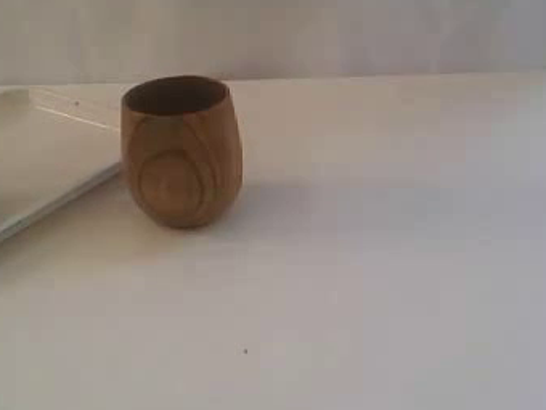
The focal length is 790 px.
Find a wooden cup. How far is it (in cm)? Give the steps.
Position in the image: (179, 151)
Edges: (181, 76), (181, 229)
Apparent span = 229 - 76 = 153 px
Real span: about 9.1 cm
Distance from the camera = focal length * real span / apparent span = 790 * 9.1 / 153 = 47.0 cm
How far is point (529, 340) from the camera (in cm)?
37.5
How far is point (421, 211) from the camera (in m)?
0.482
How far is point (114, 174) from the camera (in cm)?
54.9
